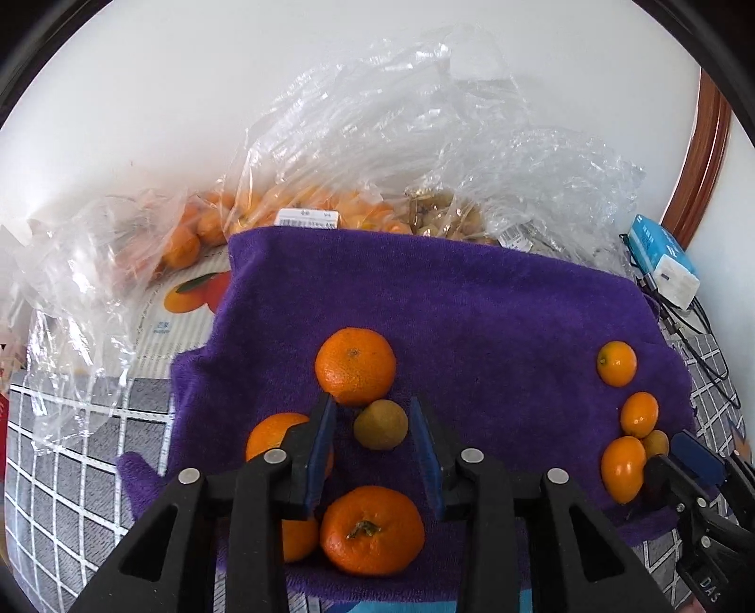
- the purple towel near (472, 321) depth from viewpoint (mm): 191
- the small brownish fruit near (381, 423) measured width (mm): 27
- viewer distance to the large mandarin near (355, 366) (mm): 136
- distance the purple towel near (472, 321) to the small brownish fruit near (381, 423) (mm): 102
